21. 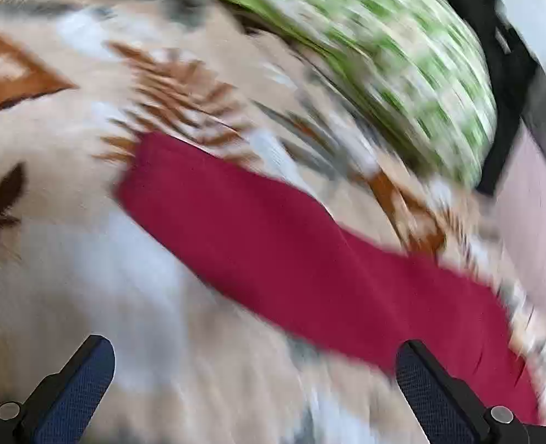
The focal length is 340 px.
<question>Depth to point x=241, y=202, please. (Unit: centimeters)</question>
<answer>21.2 centimeters</answer>
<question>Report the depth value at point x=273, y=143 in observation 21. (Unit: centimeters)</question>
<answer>27.0 centimeters</answer>
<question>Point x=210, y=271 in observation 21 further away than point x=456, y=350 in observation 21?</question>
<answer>no</answer>
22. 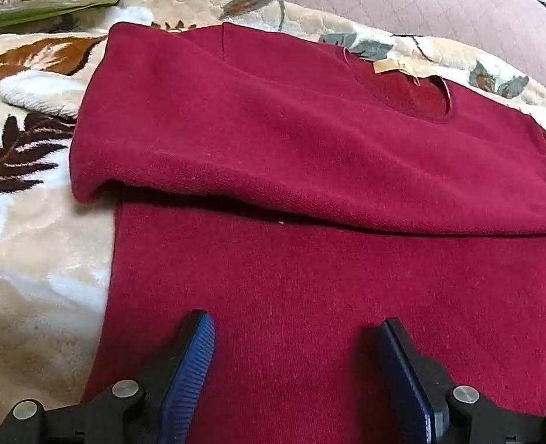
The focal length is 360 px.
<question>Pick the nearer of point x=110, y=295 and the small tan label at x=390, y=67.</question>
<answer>point x=110, y=295</answer>
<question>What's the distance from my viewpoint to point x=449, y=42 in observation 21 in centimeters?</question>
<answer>32.3 centimeters</answer>
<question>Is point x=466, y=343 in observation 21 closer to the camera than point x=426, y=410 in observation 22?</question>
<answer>no</answer>
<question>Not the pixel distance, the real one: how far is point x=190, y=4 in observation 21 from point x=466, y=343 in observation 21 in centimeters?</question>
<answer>44.8 centimeters</answer>
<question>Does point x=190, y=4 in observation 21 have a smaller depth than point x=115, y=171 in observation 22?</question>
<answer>no</answer>
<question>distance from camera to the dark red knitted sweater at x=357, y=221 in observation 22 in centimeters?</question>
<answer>14.5 centimeters</answer>
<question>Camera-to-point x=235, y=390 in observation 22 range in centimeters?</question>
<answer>9.5 centimeters</answer>
